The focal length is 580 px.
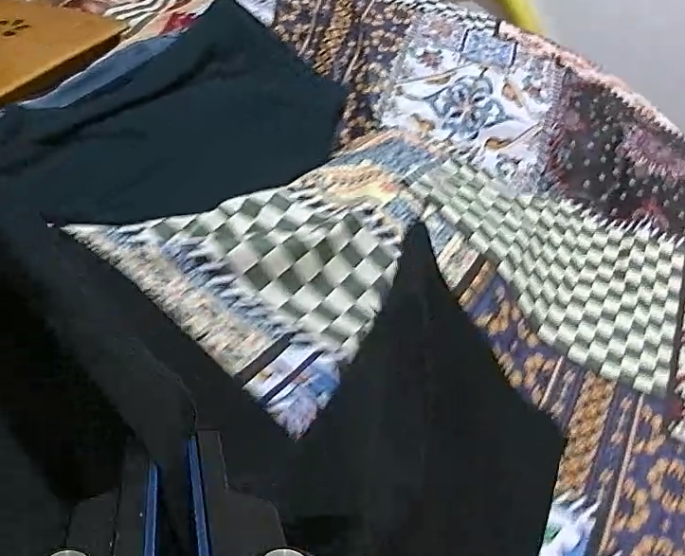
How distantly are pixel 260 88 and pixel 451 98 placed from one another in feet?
0.768

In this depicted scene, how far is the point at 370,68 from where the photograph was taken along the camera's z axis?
67.6cm

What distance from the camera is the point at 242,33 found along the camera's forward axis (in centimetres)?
56.6

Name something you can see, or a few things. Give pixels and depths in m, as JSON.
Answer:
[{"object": "bed", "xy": [608, 270], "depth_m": 0.508}]

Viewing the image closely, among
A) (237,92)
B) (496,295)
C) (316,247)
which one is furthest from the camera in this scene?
(237,92)

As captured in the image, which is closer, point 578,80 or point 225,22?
point 225,22

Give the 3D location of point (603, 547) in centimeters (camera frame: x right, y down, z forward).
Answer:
(16.2, 14.5, 29.0)

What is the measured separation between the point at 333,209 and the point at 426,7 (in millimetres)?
493

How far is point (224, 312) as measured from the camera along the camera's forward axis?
1.056 ft

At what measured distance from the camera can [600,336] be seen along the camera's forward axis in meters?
0.445

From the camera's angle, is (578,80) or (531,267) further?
(578,80)

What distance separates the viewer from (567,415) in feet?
1.243

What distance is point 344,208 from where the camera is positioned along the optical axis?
1.313 feet

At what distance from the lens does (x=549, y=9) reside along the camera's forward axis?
1316mm

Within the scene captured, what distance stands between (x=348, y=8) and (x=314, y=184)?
1.362 feet

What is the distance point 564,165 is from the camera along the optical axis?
0.596 metres

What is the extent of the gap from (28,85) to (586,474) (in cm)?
72.5

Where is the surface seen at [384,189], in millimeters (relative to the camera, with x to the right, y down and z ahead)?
(31, -62, 417)
